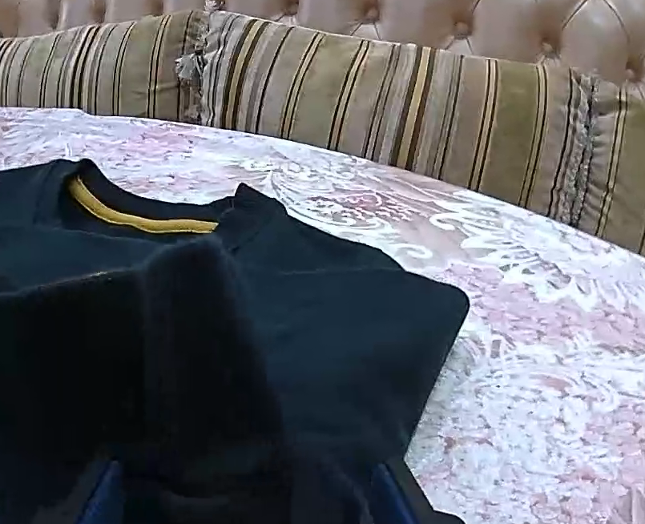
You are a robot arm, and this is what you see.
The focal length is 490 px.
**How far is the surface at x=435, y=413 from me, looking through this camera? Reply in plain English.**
About 19.1 centimetres from the camera.

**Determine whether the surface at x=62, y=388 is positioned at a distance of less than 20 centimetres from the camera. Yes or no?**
yes

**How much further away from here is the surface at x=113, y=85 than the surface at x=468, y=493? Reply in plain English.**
The surface at x=113, y=85 is farther by 54.1 centimetres.

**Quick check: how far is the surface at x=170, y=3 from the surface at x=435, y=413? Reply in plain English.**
Approximately 86.3 centimetres.

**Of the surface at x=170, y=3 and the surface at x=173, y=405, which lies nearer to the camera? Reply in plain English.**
The surface at x=173, y=405 is closer to the camera.

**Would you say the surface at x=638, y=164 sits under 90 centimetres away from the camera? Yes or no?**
yes

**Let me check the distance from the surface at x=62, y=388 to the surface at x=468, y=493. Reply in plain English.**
Somewhere around 14.1 centimetres.

